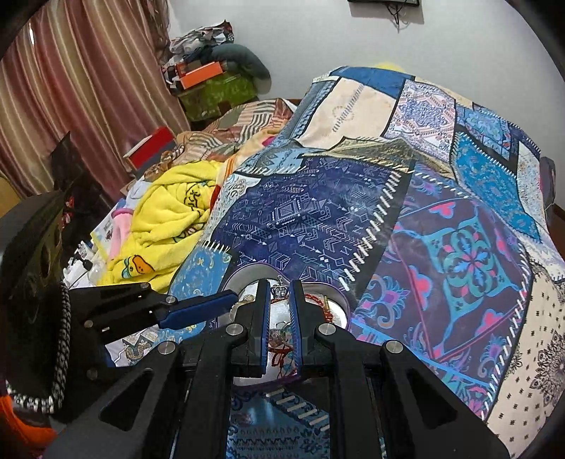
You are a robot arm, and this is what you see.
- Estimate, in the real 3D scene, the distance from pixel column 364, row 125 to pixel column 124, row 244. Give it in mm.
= 631
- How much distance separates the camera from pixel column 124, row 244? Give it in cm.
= 43.6
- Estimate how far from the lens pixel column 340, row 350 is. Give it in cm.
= 6.5
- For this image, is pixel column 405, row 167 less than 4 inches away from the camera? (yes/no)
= No.
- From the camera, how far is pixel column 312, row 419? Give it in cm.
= 11.4
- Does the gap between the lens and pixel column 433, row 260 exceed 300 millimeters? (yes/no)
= No.
